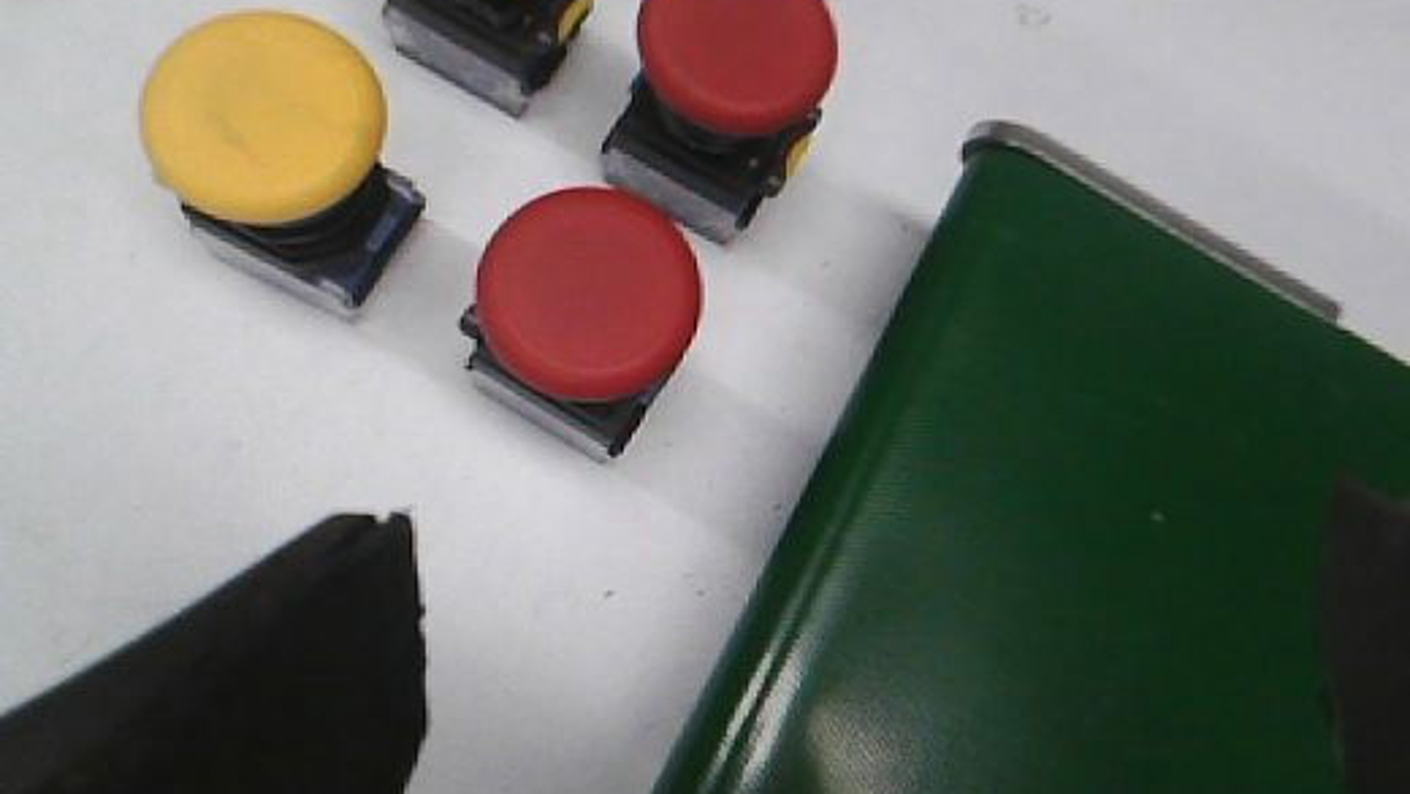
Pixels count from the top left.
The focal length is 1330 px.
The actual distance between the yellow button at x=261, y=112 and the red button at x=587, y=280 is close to 60 millimetres.
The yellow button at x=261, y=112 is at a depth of 223 millimetres.
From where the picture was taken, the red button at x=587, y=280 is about 226 millimetres away.
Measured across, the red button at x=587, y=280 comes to 37 millimetres.
